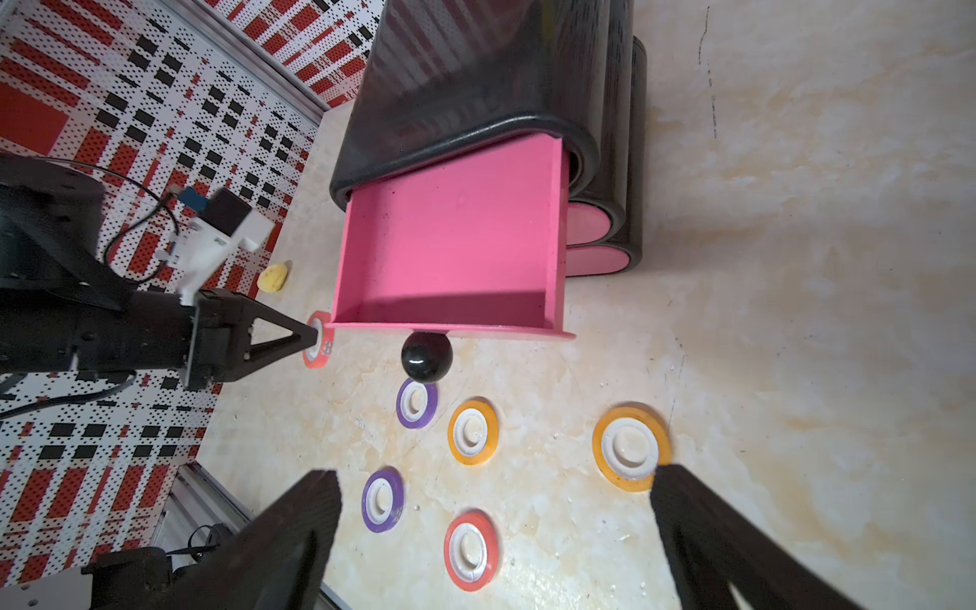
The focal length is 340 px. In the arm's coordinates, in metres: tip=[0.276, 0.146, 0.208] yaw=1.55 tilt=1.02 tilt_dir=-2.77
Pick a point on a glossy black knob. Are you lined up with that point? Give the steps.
Glossy black knob: at (425, 357)
Going straight down, the gripper lands at: (635, 483)
Error right in the image ≈ -0.079 m
Error up in the image ≈ 0.062 m
Image right, in the arm's axes = (cos(yaw), sin(yaw)) = (cos(1.55), sin(1.55)) = (0.021, 1.000)
Image up, in the arm's axes = (-sin(yaw), cos(yaw)) = (-1.000, 0.021)
Move = error right × image right + error up × image up = -0.079 × (0.021, 1.000) + 0.062 × (-1.000, 0.021) = (-0.064, -0.078) m
Target = tip + move = (0.276, 0.146) + (-0.064, -0.078) = (0.212, 0.068) m
Length of the move = √((-0.064)² + (-0.078)²) = 0.101 m
Lined up (within 0.02 m)? 0.101 ≥ 0.02, so no
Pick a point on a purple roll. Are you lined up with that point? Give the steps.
Purple roll: at (381, 517)
Going straight down, the gripper lands at: (635, 483)
Error right in the image ≈ -0.260 m
Error up in the image ≈ -0.036 m
Image right, in the arm's axes = (cos(yaw), sin(yaw)) = (cos(1.55), sin(1.55)) = (0.021, 1.000)
Image up, in the arm's axes = (-sin(yaw), cos(yaw)) = (-1.000, 0.021)
Move = error right × image right + error up × image up = -0.260 × (0.021, 1.000) + (-0.036) × (-1.000, 0.021) = (0.031, -0.261) m
Target = tip + move = (0.276, 0.146) + (0.031, -0.261) = (0.307, -0.115) m
Length of the move = √(0.031² + (-0.261)²) = 0.263 m
Lined up (within 0.02 m)? 0.263 ≥ 0.02, so no
